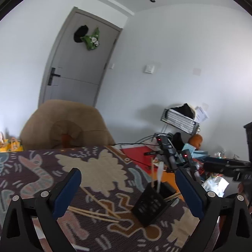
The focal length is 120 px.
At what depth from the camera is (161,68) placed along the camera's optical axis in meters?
1.01

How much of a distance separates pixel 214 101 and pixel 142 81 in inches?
28.43

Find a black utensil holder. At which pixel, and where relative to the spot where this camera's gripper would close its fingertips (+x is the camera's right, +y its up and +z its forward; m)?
(151,204), offset (0.059, -0.141, 0.110)

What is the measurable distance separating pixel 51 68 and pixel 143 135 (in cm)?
136.4

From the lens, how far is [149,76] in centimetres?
110.2

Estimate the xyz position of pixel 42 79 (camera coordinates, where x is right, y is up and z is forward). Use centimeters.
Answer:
(-103.6, 59.4, 113.6)

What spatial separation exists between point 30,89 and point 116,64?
1183mm

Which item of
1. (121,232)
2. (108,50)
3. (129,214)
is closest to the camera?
(121,232)

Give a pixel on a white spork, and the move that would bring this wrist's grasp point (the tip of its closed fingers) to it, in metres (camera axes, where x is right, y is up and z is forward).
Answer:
[160, 172], offset (0.086, -0.073, 0.150)

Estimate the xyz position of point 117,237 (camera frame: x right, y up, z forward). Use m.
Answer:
(-0.021, -0.262, 0.190)

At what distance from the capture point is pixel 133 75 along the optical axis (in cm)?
126.4

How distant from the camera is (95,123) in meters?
0.69

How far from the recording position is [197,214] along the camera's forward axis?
0.06 meters

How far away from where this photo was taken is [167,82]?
96.0 cm

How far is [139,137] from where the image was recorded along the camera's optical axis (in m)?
1.16

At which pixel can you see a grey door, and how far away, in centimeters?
[80,64], 138.4 centimeters

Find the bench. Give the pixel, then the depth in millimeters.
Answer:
(29, 174), 261 millimeters

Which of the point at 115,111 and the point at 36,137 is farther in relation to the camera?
the point at 115,111

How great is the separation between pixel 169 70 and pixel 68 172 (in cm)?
106.7

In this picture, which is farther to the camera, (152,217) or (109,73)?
(109,73)

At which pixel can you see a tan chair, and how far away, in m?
(66,126), 0.635 m

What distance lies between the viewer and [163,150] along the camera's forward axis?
0.59 m
